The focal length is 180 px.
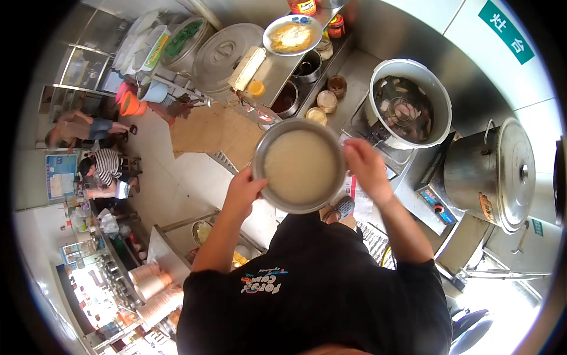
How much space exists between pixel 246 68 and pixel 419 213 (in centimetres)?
96.7

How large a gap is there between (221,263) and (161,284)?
35.62 inches

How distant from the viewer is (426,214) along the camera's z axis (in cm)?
74.2

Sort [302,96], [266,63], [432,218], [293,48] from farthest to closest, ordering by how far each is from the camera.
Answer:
[432,218] → [302,96] → [266,63] → [293,48]

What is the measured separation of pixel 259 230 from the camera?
1.48 meters

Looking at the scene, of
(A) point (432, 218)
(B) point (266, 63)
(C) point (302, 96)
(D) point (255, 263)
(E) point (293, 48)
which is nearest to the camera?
(D) point (255, 263)

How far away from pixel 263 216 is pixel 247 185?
1139mm

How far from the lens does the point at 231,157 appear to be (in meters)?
1.50

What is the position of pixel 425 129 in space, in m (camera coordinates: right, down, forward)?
(0.467, -0.180, 0.481)

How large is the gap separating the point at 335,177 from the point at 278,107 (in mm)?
418

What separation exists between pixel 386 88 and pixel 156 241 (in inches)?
55.59

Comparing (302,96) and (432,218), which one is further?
(432,218)

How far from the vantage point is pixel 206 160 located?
156.5 cm

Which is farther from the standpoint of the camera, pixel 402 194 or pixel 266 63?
pixel 402 194

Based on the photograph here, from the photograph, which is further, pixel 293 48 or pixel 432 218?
pixel 432 218

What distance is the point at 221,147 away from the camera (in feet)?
4.99

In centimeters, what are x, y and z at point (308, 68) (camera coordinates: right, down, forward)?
(7.8, -45.2, 62.1)

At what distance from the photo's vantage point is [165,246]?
2.829 ft

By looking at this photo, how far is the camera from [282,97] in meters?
0.65

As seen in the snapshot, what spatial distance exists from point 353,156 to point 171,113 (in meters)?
2.06

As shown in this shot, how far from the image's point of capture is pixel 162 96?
5.422ft

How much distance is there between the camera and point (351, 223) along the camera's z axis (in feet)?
4.14

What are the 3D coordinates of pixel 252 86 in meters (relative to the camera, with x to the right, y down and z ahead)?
(-0.098, -0.256, 0.435)
